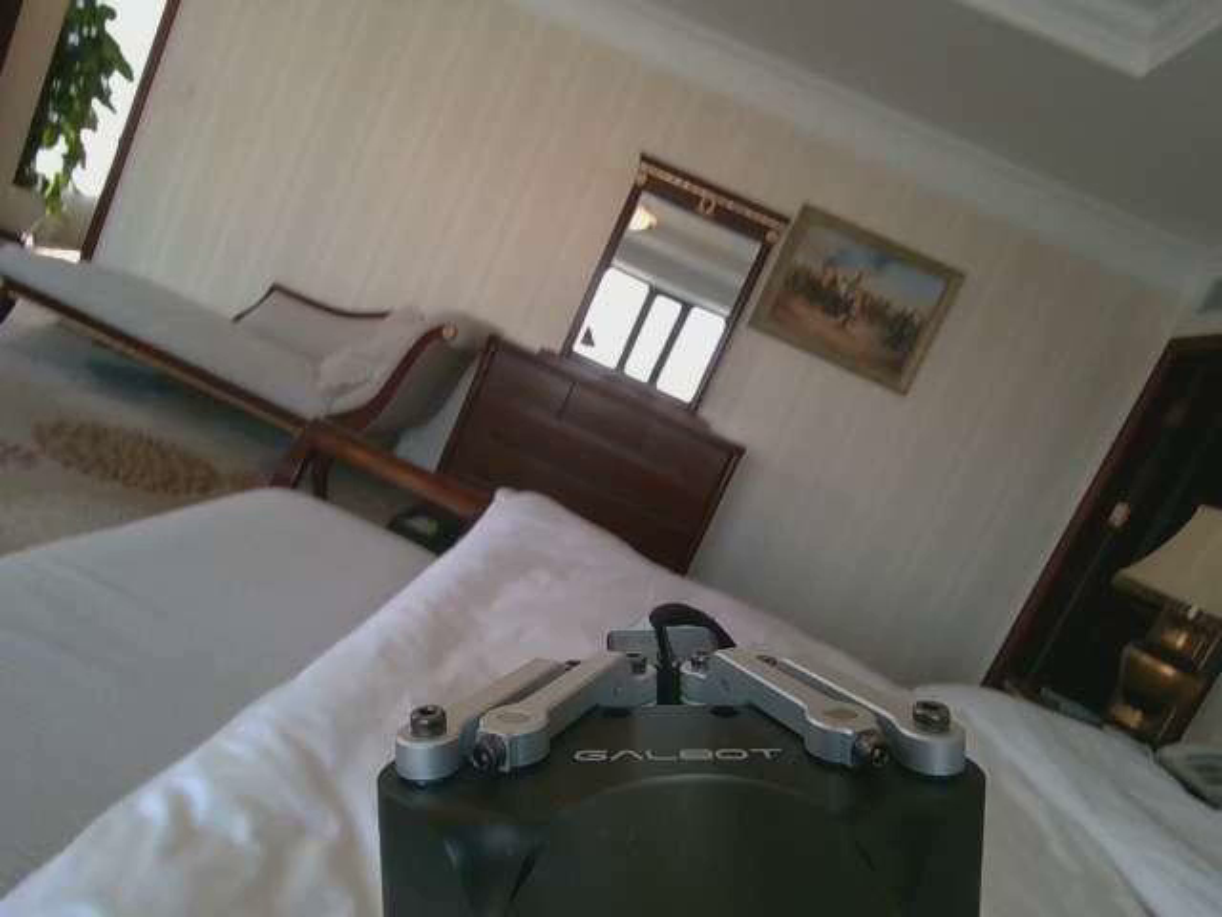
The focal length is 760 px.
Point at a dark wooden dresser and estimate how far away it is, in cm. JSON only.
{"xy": [638, 467], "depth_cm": 303.6}
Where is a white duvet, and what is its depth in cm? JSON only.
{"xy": [260, 822], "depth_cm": 47.5}
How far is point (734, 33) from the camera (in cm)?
315.0
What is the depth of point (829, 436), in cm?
341.8
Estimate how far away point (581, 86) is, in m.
3.327
